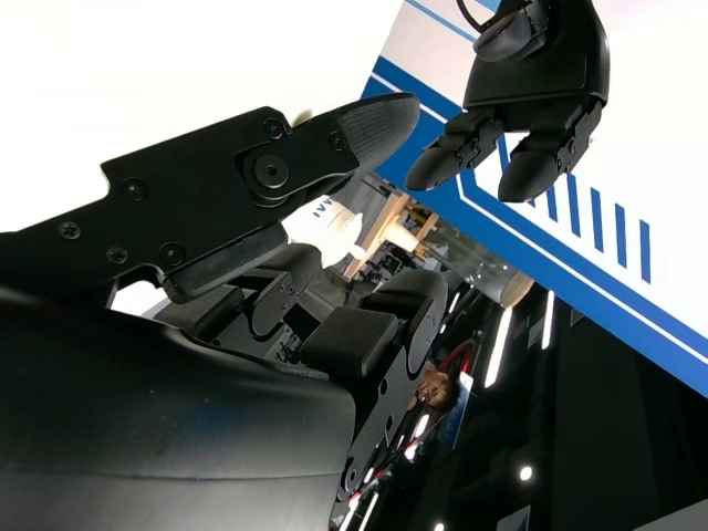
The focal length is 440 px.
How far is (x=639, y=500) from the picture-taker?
2.46 meters

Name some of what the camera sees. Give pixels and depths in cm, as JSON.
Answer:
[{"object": "mug", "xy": [336, 221], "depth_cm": 62.5}]

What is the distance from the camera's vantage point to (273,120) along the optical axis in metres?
0.09

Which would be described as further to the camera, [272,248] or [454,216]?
[454,216]

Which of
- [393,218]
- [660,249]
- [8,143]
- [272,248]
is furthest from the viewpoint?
[393,218]

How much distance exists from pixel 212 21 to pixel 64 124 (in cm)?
12.4

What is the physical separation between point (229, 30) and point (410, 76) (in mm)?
965

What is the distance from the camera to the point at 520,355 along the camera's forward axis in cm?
461.6

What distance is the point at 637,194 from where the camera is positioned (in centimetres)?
100.2

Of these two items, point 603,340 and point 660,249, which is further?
point 603,340

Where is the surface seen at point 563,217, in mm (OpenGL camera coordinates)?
(527, 131, -1108)

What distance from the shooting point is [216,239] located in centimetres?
7.8

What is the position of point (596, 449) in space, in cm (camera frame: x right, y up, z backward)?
(163.9, -123.8, -295.2)

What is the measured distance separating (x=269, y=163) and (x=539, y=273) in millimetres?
1226

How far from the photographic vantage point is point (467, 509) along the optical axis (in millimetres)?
3506

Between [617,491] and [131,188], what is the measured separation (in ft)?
10.81

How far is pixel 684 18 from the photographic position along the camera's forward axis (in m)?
0.81

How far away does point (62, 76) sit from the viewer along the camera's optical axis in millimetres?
224
